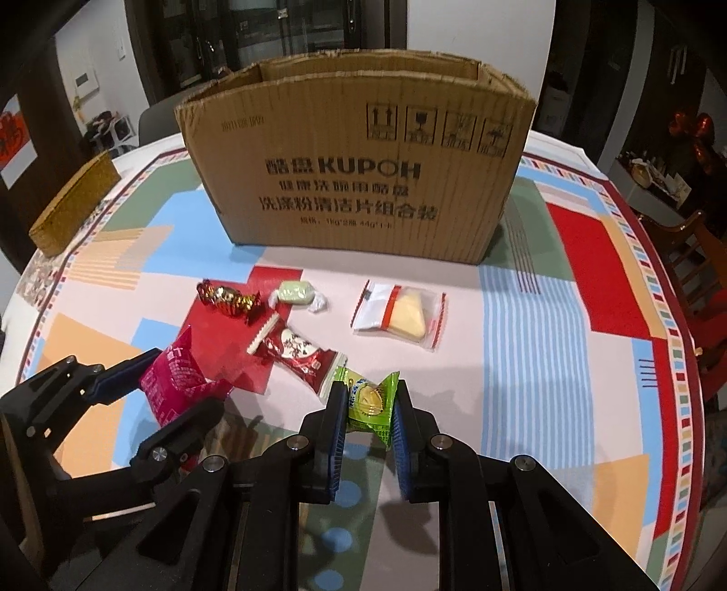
Can the camera see the table right now? (yes/no)
yes
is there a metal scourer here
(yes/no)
no
How far away does the surface at column 475, row 340 sit from the point where this was shot (cm)?
By my estimate, the surface at column 475, row 340 is 18.8 centimetres from the camera.
If I'm looking through this camera, how far away is the green durian candy (cm)?
The green durian candy sits 10.9 centimetres from the camera.
